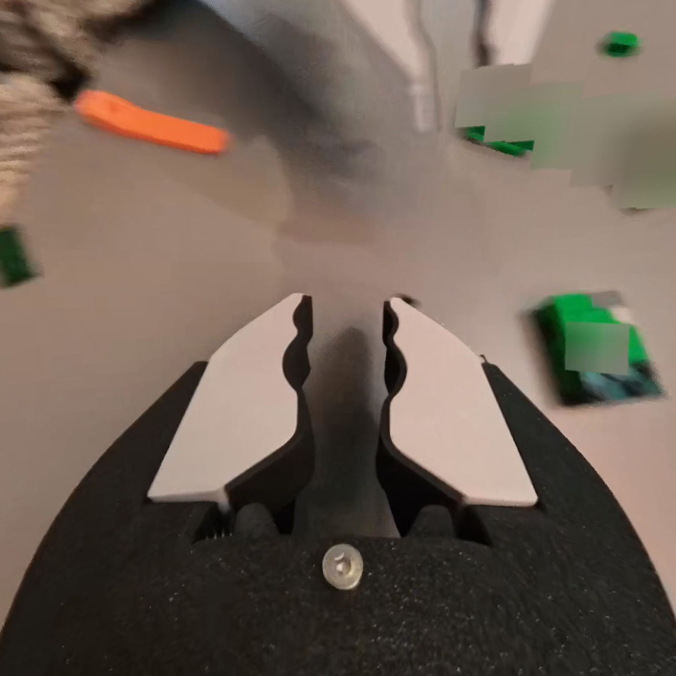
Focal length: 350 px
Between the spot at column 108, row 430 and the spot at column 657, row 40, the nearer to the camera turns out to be the spot at column 108, row 430.
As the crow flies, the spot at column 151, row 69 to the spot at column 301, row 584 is 26.9 cm.
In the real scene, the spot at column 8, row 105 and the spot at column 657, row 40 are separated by 39.7 cm, point to point.
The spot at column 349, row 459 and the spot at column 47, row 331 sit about 14.6 cm from each other.
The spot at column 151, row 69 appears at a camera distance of 20.4 cm.
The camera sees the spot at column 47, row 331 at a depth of 16.0 cm.
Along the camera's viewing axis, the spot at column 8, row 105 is 18.1 cm out.
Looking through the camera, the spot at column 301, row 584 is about 4.9 cm away.
